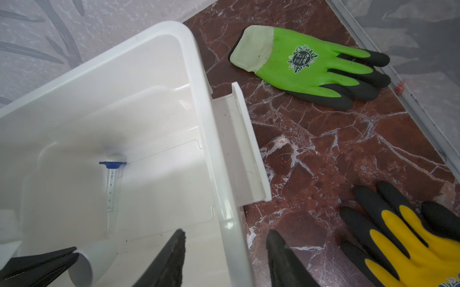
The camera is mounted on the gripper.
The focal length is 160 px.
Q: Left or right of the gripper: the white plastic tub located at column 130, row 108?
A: Left.
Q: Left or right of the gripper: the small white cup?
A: Left.
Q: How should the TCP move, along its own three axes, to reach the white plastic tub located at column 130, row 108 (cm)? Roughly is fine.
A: Left 13 cm, up 3 cm, forward 17 cm.
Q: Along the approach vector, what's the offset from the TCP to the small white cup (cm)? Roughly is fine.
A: 7 cm.
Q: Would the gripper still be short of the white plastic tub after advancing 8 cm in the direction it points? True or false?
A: True.
